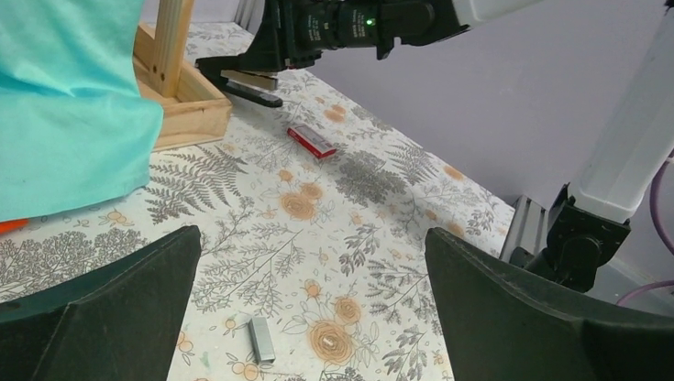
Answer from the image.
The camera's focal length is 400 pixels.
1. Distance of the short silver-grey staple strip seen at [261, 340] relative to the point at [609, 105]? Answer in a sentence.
The estimated distance from the short silver-grey staple strip seen at [261, 340] to the point at [609, 105] is 674 mm.
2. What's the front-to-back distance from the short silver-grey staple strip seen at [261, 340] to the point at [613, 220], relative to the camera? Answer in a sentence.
From the camera, the point at [613, 220] is more distant than the short silver-grey staple strip seen at [261, 340] by 100 mm.
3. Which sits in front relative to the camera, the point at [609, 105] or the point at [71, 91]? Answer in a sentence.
Comparing the point at [609, 105] and the point at [71, 91], the smaller distance from the camera belongs to the point at [71, 91].
